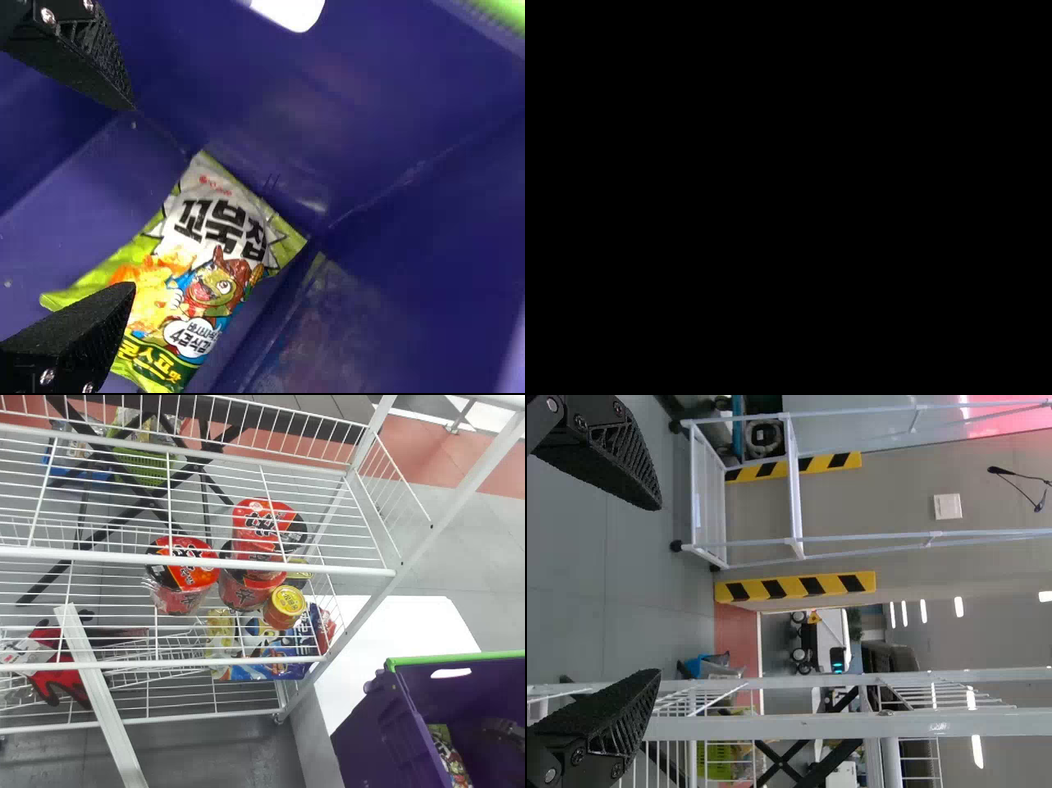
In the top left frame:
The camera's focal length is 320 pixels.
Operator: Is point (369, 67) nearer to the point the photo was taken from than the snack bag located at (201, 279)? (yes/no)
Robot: yes
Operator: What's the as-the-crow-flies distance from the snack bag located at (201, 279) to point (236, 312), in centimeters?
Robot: 5.3 cm
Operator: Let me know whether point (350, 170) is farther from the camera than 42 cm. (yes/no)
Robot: no
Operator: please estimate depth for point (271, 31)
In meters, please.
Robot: 0.211 m
